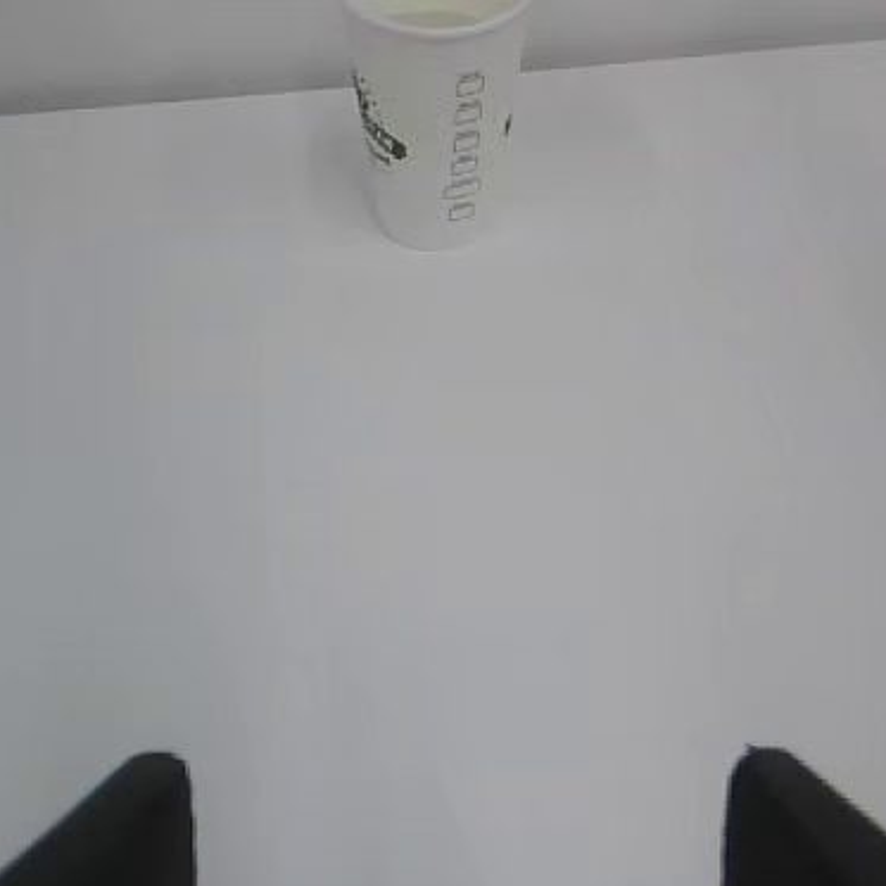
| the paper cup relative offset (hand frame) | left: 0.5 cm, then up: 5.7 cm, then forward: 41.6 cm |
